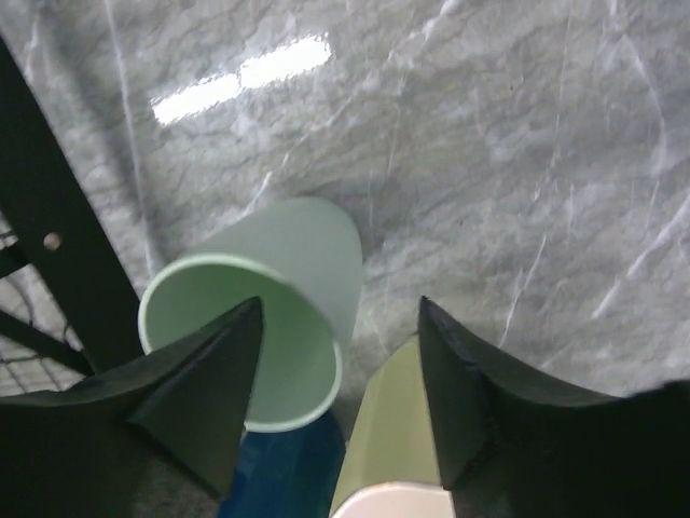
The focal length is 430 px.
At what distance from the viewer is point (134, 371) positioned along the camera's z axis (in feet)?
0.275

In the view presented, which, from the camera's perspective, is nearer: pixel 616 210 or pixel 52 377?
pixel 616 210

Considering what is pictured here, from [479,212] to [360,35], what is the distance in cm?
10.5

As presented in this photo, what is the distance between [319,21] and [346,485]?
0.684 ft

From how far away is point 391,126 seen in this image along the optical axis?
0.212 metres

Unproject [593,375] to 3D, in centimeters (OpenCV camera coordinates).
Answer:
(14.3, 7.0, 25.1)

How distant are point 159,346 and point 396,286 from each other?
0.134 meters

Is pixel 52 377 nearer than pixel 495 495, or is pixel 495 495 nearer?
pixel 495 495

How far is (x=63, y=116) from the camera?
244 millimetres

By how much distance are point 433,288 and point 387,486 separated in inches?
4.57

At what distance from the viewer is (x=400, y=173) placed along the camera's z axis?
0.221 meters

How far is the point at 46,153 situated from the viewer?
217 millimetres

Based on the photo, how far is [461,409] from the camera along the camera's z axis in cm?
8.4

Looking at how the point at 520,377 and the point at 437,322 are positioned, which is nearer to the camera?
the point at 520,377

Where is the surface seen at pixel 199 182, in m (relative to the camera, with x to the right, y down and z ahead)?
(-0.089, -0.043, 0.245)

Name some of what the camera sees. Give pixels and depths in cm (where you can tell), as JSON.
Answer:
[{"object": "green cup", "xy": [271, 325]}, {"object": "yellow-green cup", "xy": [404, 433], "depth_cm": 18.3}, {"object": "blue cup", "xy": [281, 475], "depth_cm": 23.8}]

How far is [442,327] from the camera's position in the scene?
11.2cm

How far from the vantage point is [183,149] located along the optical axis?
0.782 ft
